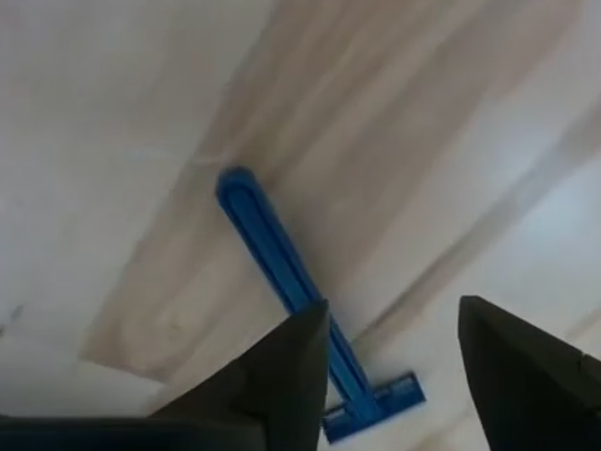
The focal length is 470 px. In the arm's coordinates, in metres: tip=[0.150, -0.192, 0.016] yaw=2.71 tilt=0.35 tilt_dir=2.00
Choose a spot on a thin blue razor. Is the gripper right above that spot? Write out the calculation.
Thin blue razor: at (269, 252)
Where the gripper would land: (354, 219)
Error right in the picture ≈ -0.027 m
Error up in the picture ≈ -0.001 m
Picture right, in the arm's axes = (cos(yaw), sin(yaw)) = (cos(2.71), sin(2.71)) = (-0.908, 0.418)
Picture up, in the arm's axes = (-sin(yaw), cos(yaw)) = (-0.418, -0.908)
Move = error right × picture right + error up × picture up = -0.027 × (-0.908, 0.418) + (-0.001) × (-0.418, -0.908) = (0.025, -0.010) m
New position = tip + move = (0.150, -0.192) + (0.025, -0.010) = (0.175, -0.202) m
Length of the move = √(0.025² + (-0.010)²) = 0.027 m
Lined up (within 0.02 m)? 0.027 ≥ 0.02, so no
